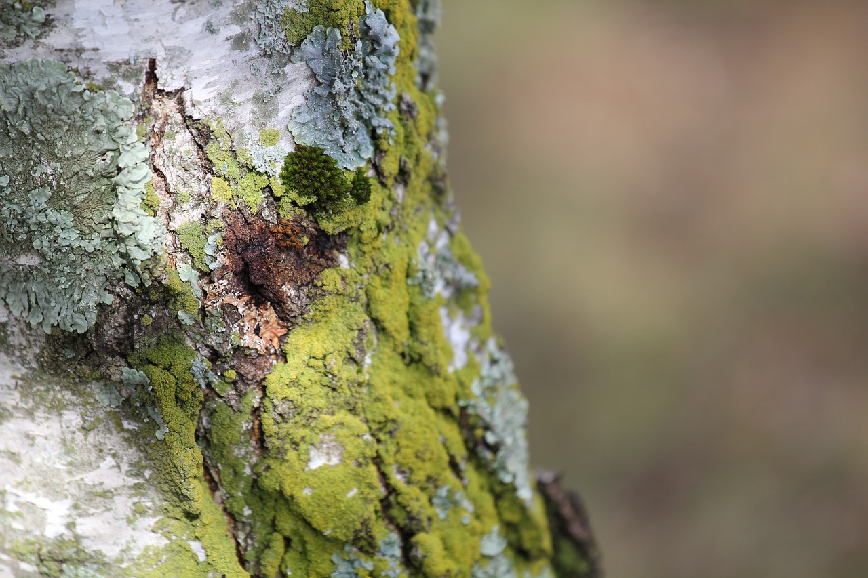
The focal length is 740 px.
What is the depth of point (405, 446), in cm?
20.8
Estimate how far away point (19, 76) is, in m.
0.168
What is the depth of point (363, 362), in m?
0.202
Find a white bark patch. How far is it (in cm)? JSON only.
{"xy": [458, 335], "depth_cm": 22.9}
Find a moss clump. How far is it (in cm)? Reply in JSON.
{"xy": [322, 181], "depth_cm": 18.7}
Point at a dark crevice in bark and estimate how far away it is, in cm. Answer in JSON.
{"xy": [215, 485], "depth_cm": 19.4}
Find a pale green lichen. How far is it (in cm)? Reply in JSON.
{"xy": [502, 419], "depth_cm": 23.5}
